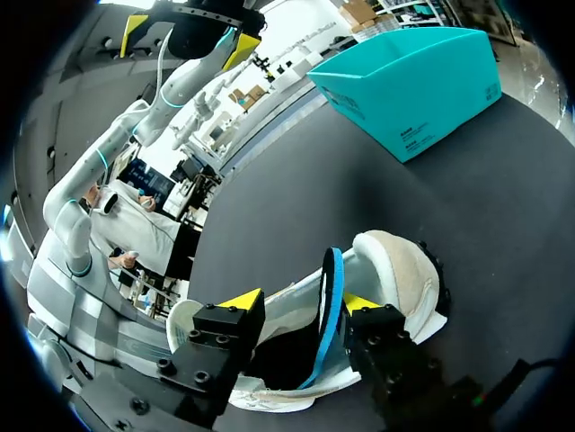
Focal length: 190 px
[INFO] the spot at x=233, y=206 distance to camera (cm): 58.4
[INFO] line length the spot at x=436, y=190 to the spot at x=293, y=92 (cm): 133.5
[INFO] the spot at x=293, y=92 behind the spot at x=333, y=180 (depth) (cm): 82.2
